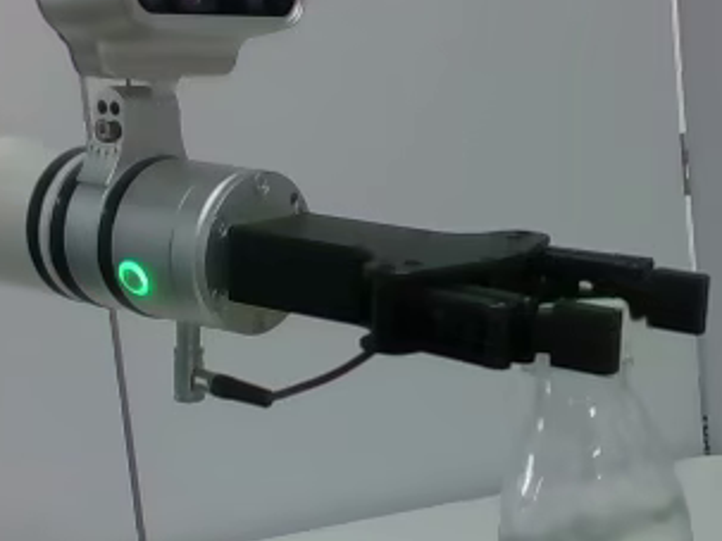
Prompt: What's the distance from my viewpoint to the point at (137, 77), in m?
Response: 0.50 m.

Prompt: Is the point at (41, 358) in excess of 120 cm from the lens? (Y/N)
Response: N.

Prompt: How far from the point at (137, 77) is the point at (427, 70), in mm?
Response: 459 mm.

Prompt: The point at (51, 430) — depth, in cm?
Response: 88 cm.

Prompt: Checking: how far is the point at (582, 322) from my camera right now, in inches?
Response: 16 in.

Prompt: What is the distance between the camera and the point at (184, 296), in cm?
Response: 48 cm.

